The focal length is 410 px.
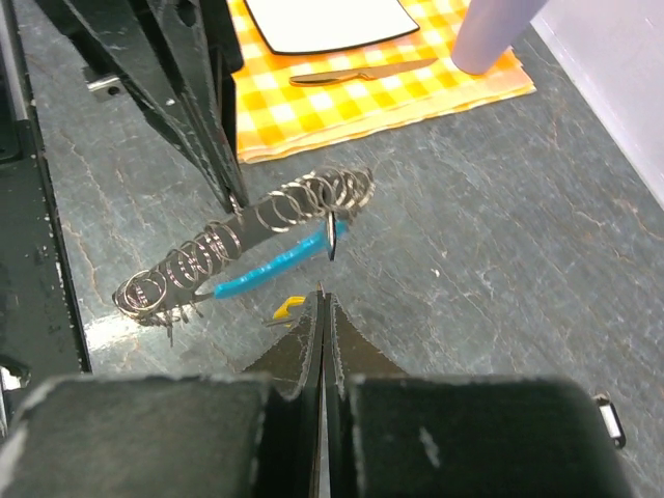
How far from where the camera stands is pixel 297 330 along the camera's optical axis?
0.110m

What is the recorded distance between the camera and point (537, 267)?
0.472 metres

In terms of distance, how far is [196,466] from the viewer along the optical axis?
3.0 cm

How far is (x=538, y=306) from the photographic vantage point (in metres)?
0.453

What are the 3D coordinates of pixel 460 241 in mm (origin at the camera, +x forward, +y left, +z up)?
(467, -150, 10)

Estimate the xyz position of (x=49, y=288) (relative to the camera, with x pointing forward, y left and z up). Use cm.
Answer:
(37.3, 26.1, -3.6)

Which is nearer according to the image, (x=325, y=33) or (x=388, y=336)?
(x=388, y=336)

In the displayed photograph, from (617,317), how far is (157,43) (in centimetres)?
53.0

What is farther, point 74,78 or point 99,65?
point 74,78

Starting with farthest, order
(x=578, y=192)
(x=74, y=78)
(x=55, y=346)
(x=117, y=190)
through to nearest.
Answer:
(x=578, y=192)
(x=74, y=78)
(x=117, y=190)
(x=55, y=346)

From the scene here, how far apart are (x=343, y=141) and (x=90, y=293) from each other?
317 millimetres

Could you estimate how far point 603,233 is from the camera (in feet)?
1.660

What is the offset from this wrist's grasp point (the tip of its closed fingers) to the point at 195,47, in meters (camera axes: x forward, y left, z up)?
(0.011, 0.051, 0.101)

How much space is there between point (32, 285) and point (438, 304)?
0.397m

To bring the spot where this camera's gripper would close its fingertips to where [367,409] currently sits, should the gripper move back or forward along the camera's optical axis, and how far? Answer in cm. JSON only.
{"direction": "back", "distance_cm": 11.4}

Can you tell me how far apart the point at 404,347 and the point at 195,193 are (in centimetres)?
27.2

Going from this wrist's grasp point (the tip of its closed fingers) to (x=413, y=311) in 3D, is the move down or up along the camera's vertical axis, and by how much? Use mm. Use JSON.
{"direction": "down", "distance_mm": 44}

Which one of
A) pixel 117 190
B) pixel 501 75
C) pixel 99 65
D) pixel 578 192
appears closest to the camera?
pixel 99 65

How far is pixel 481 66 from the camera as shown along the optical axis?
0.551m

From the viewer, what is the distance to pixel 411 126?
1.697ft

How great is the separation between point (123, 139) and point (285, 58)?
222 mm

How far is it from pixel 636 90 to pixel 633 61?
3.9 cm

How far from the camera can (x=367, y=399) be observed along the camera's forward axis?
35 millimetres

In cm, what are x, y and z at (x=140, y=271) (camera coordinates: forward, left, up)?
(39.5, 18.5, -2.1)

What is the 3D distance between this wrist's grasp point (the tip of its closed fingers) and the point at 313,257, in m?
0.281

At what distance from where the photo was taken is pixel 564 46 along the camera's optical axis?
62.3 cm

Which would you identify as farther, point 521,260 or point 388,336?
point 521,260
